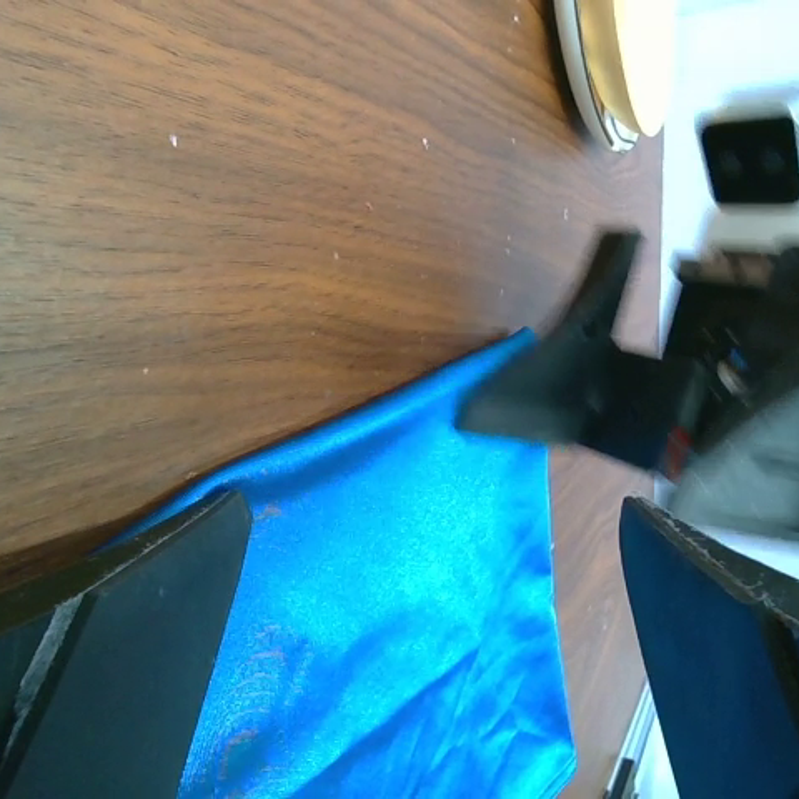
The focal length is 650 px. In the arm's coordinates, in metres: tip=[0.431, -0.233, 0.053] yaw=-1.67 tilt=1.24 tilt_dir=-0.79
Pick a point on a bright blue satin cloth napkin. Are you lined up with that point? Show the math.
Bright blue satin cloth napkin: at (390, 665)
Spot straight below the gripper: (282, 496)
Error right in the picture ~ 0.053 m
Error up in the picture ~ -0.065 m
Picture right, in the arm's axes = (cos(yaw), sin(yaw)) = (cos(-1.67), sin(-1.67)) = (-0.099, -0.995)
Picture up, in the arm's axes = (-sin(yaw), cos(yaw)) = (0.995, -0.099)
Move = error right * picture right + error up * picture up = 0.053 * (-0.099, -0.995) + (-0.065) * (0.995, -0.099) = (-0.070, -0.046) m
Goal = tip + move = (0.431, -0.233) + (-0.070, -0.046) = (0.361, -0.279) m
Length of the move = sqrt((-0.070)**2 + (-0.046)**2) = 0.084 m
Lined up (within 0.02 m)? 0.084 >= 0.02, so no
